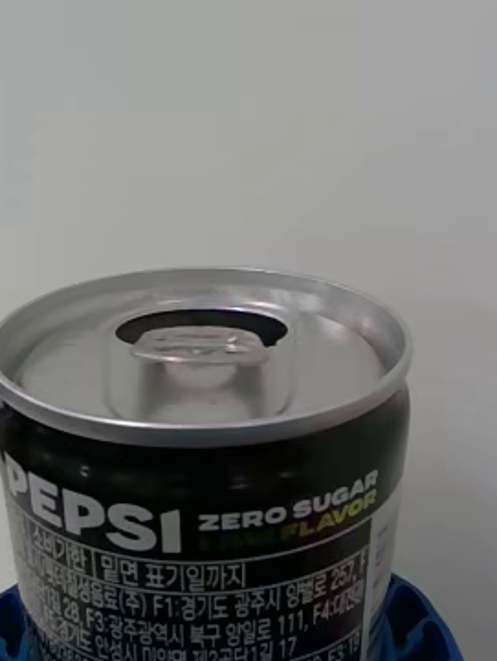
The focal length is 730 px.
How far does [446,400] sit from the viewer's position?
0.176 m

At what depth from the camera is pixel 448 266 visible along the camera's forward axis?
6.63 inches

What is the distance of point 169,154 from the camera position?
20.6cm

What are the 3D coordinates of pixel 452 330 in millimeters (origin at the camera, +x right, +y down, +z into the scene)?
(47, 0, 171)

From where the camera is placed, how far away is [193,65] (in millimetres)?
193

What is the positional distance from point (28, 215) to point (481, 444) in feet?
0.556

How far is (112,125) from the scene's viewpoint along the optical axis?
21.6 cm

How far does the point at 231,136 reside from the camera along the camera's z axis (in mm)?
192

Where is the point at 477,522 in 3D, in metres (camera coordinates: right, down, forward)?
(0.057, 0.048, 0.181)

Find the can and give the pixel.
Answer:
[202, 530]

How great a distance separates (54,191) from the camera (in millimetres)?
241

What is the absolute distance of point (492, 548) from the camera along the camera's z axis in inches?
7.13

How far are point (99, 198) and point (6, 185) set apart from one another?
4.9 centimetres
